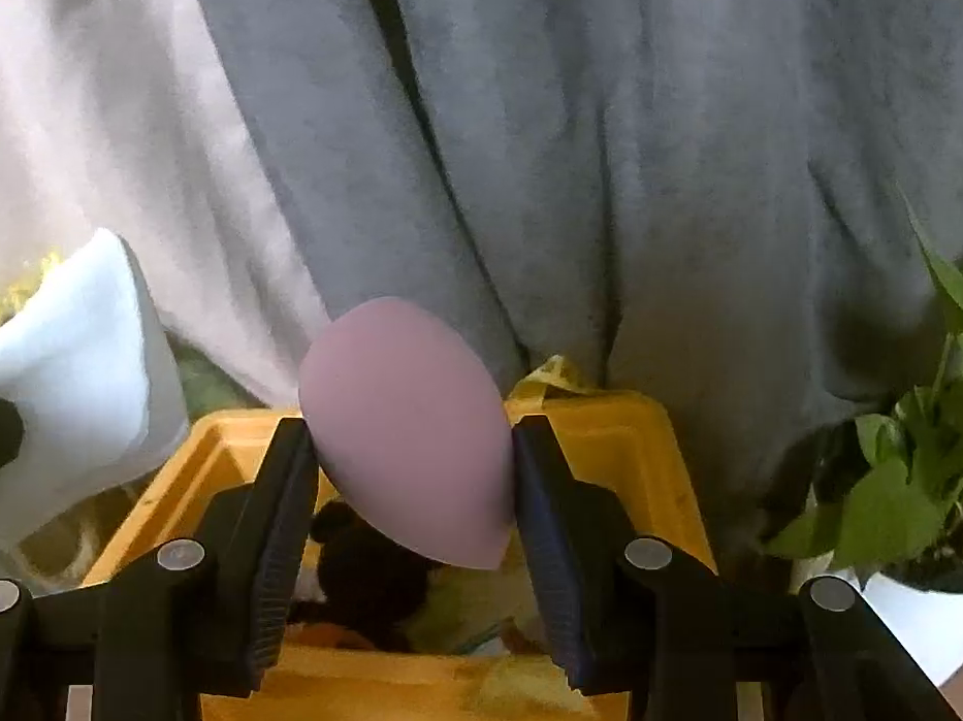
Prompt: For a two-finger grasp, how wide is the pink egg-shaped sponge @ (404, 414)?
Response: approx. 3.3 centimetres

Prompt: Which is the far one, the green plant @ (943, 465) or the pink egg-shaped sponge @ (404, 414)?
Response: the green plant

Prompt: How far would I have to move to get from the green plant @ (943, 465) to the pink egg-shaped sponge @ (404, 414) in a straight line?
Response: approx. 24.1 centimetres

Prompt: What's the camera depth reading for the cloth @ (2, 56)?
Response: approx. 36.3 centimetres

